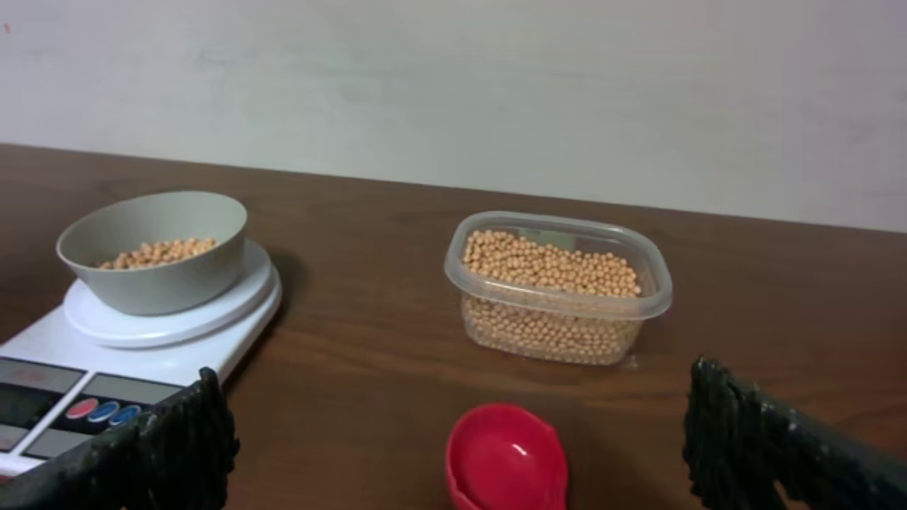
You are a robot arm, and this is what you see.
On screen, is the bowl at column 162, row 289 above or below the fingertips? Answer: Above.
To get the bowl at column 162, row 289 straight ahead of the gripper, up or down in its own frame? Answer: Down.
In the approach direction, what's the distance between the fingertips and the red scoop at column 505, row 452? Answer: 12.5 centimetres.
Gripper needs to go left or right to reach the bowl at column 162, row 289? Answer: Left.
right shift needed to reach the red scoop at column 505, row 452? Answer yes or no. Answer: Yes.
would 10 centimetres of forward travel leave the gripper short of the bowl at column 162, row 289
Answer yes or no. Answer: Yes.
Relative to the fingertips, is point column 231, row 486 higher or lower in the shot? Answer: Lower.
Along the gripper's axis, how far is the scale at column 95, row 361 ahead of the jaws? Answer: 16.8 centimetres.
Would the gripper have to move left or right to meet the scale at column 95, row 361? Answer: Left.
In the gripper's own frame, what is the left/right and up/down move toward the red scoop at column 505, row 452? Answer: Right by 3.2 centimetres and down by 14.8 centimetres.
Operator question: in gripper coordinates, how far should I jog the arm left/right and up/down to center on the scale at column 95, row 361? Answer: Left by 23.3 centimetres and down by 11.8 centimetres.
